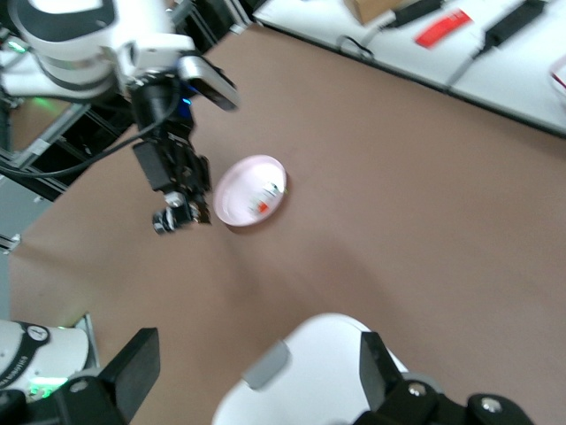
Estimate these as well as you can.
sensor-to-box at (x=317, y=380) distance: 0.387 metres
the switch at (x=166, y=220) distance from viewpoint: 0.417 metres
point (x=359, y=304) observed depth: 0.558 metres
